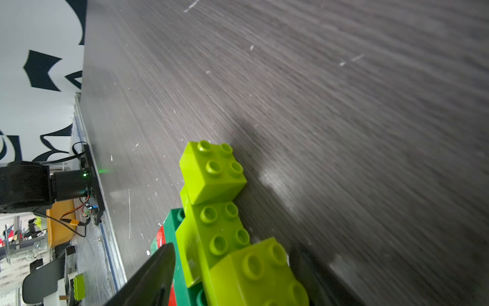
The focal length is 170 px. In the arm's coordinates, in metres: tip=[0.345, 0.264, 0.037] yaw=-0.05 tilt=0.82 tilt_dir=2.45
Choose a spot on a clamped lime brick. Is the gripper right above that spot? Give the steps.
Clamped lime brick: at (214, 179)
Going straight down, the gripper lands at: (236, 252)
Offset right in the image ≈ -0.010 m
Offset up in the image ≈ 0.038 m
Image right, in the arm's axes = (cos(yaw), sin(yaw)) = (cos(-0.05), sin(-0.05)) = (0.999, -0.050)
Image up, in the arm's axes = (-sin(yaw), cos(yaw)) = (0.050, 0.999)
Move = offset right × image right + offset up × image up = -0.010 × (0.999, -0.050) + 0.038 × (0.050, 0.999) = (-0.008, 0.038) m
New position = tip + move = (0.345, 0.264) + (-0.008, 0.038) = (0.337, 0.302) m
Distance to move = √((-0.008)² + 0.038²) = 0.039 m
Lined up (within 0.02 m)? 0.039 ≥ 0.02, so no
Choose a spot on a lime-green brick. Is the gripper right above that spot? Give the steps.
Lime-green brick: at (252, 277)
Going straight down, the gripper lands at: (236, 252)
Offset right in the image ≈ 0.024 m
Offset up in the image ≈ 0.007 m, after correcting for the viewing angle (in raw pixels, the point is below the landing spot)
Image right, in the arm's axes = (cos(yaw), sin(yaw)) = (cos(-0.05), sin(-0.05)) = (0.999, -0.050)
Image up, in the arm's axes = (-sin(yaw), cos(yaw)) = (0.050, 0.999)
Move = offset right × image right + offset up × image up = 0.024 × (0.999, -0.050) + 0.007 × (0.050, 0.999) = (0.024, 0.006) m
New position = tip + move = (0.345, 0.264) + (0.024, 0.006) = (0.369, 0.270) m
Distance to move = √(0.024² + 0.006²) = 0.025 m
Lined up (within 0.02 m)? 0.025 ≥ 0.02, so no
